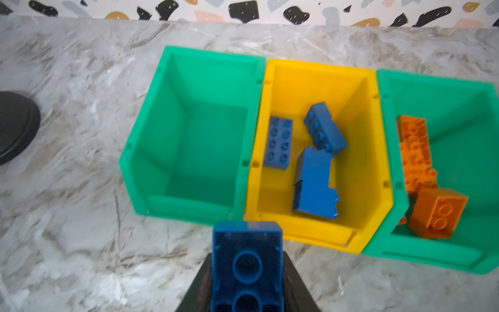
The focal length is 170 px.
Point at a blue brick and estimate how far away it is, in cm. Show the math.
Location: (278, 150)
Edge pixels: (275, 168), (283, 118)
Span in pixels = sqrt((283 - 275)^2 + (168 - 118)^2) = 51 px
Real span ≈ 6.4 cm
Depth = focal length * real span / span in pixels = 170 * 6.4 / 51 = 21.3 cm
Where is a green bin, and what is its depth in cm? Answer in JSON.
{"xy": [186, 158], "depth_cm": 24.2}
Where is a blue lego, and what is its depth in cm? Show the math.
Location: (330, 141)
Edge pixels: (310, 107), (337, 155)
Span in pixels = sqrt((337 - 310)^2 + (155 - 107)^2) = 55 px
Real span ≈ 6.7 cm
Depth = focal length * real span / span in pixels = 170 * 6.7 / 55 = 20.7 cm
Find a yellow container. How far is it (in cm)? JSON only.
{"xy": [300, 85], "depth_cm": 21.2}
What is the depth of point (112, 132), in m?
0.258
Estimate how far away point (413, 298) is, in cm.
19.2
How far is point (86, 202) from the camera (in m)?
0.227
